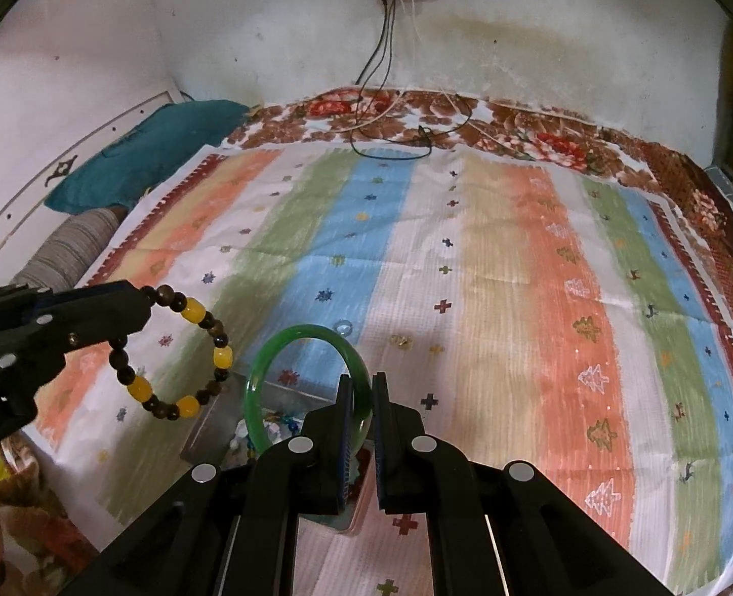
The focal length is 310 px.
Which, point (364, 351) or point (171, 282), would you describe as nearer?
point (364, 351)

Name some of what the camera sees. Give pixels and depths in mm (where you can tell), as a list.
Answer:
- green bangle (286, 340)
- teal pillow (150, 152): 642 mm
- clear jewelry box (205, 426)

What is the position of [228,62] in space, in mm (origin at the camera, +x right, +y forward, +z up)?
(-508, 822, 881)

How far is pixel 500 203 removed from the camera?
1.616ft

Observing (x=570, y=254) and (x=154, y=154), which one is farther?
(x=154, y=154)

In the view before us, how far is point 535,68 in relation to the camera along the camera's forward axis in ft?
2.06

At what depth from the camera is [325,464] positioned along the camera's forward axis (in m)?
0.07

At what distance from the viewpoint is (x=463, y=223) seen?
1.481 feet

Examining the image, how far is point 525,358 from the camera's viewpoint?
0.29 metres

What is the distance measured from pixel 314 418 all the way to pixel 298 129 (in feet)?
2.92

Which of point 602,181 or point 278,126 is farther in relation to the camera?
point 278,126

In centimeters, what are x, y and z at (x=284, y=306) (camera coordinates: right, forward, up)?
(-10.0, 37.3, -1.0)

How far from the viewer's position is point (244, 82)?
2.897 ft

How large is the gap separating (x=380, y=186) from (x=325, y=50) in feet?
2.12

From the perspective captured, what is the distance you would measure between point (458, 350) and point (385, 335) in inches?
3.11

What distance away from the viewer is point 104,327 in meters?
0.09

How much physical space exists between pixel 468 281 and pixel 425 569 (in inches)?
12.43

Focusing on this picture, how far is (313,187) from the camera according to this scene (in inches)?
22.14
